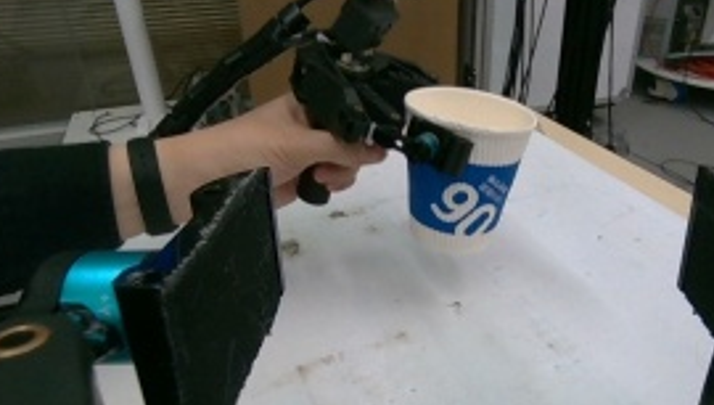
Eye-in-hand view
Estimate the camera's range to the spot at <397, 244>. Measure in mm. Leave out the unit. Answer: 486
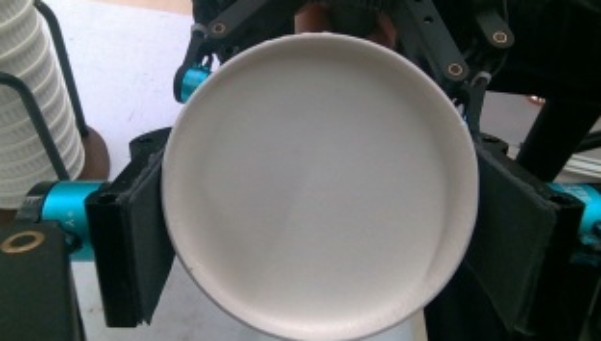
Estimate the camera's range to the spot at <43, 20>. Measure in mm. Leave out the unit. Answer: 247
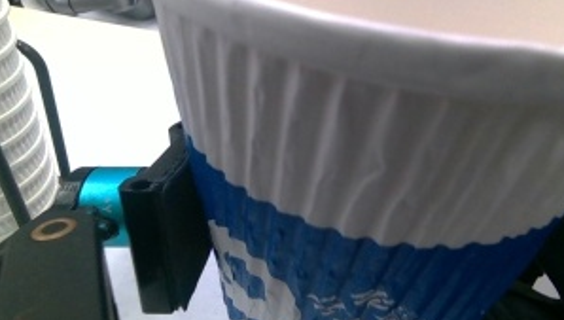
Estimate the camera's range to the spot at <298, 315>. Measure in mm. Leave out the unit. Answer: 80
